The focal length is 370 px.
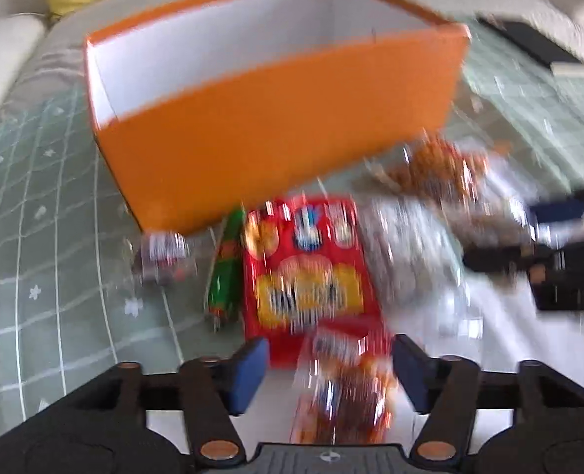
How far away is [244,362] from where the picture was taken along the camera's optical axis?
4.35 inches

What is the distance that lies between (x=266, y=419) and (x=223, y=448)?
0.483 ft

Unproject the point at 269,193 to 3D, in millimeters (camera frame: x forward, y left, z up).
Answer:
(285, 17, 34)

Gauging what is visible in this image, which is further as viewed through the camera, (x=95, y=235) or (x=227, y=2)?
(x=227, y=2)

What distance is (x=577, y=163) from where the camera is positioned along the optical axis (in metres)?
0.317

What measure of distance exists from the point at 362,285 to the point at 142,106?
0.326m

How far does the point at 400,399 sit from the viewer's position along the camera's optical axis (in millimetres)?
194

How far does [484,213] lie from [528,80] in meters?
0.393

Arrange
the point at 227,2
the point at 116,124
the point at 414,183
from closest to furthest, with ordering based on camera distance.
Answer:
the point at 116,124 < the point at 414,183 < the point at 227,2

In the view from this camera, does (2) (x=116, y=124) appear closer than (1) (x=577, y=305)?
No

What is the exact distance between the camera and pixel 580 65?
0.460 metres

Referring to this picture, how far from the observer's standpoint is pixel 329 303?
21.2 centimetres

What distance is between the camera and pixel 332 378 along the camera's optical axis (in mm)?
188

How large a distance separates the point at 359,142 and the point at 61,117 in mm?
394

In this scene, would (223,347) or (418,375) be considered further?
(223,347)

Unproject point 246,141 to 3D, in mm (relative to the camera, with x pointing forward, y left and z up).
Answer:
(236, 30, 63)

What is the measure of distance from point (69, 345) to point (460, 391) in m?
0.256

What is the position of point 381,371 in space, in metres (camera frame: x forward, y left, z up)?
(0.191, -0.048, -0.075)

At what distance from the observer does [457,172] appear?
10.52 inches

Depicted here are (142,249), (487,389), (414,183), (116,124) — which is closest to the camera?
(487,389)

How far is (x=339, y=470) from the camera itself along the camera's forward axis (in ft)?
0.176

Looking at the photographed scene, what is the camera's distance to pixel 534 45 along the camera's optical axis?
48.7 cm

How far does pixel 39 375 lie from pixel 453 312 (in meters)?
0.299
